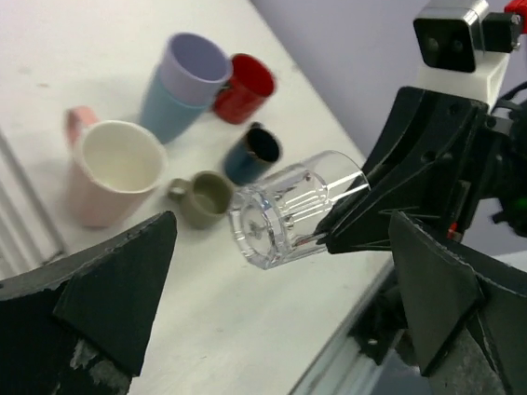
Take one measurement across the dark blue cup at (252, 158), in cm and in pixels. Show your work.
Physical size ≈ 5.7 cm
Endpoints: (236, 144), (266, 170)
Size in pixels = √((266 − 236)² + (170 − 144)²) = 40 px
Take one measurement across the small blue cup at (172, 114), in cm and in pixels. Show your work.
Physical size ≈ 6.4 cm
Endpoints: (145, 96), (188, 126)
Size in pixels = √((188 − 145)² + (126 − 96)²) = 52 px
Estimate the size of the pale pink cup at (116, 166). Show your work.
Physical size ≈ 10.9 cm
Endpoints: (115, 120), (118, 222)
Size in pixels = √((118 − 115)² + (222 − 120)²) = 102 px
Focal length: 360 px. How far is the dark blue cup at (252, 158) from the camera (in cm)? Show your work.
Depth = focal length × physical size ÷ size in pixels = 360 × 5.7 ÷ 40 = 51.3 cm
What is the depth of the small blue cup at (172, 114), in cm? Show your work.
Depth = focal length × physical size ÷ size in pixels = 360 × 6.4 ÷ 52 = 44.3 cm
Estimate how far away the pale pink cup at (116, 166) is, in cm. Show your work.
Depth = focal length × physical size ÷ size in pixels = 360 × 10.9 ÷ 102 = 38.5 cm
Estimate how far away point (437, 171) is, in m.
0.23
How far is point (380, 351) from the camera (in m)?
0.56
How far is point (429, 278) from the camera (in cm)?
10.1
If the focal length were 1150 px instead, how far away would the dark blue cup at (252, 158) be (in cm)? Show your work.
Depth = focal length × physical size ÷ size in pixels = 1150 × 5.7 ÷ 40 = 163.9 cm
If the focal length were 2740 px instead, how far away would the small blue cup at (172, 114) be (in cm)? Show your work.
Depth = focal length × physical size ÷ size in pixels = 2740 × 6.4 ÷ 52 = 337.2 cm
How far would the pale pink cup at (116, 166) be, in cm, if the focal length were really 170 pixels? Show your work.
Depth = focal length × physical size ÷ size in pixels = 170 × 10.9 ÷ 102 = 18.2 cm
